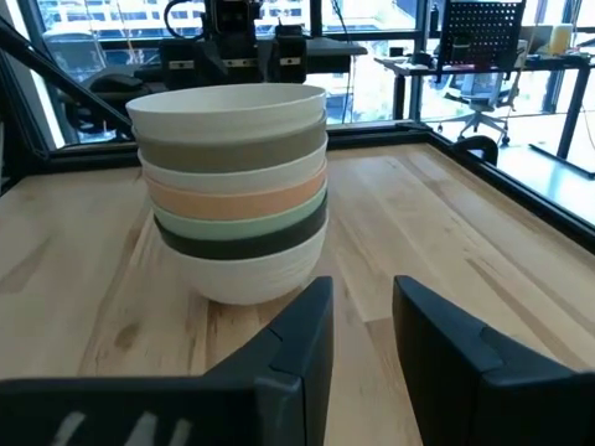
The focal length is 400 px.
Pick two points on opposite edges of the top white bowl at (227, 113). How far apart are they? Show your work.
Actual size ≈ 13.2 cm
Edges: (133, 121), (324, 106)
Apparent size = √((324 − 133)² + (121 − 106)²) = 192 px
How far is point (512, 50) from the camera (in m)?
2.378
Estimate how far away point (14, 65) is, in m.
0.644
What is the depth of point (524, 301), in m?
0.375
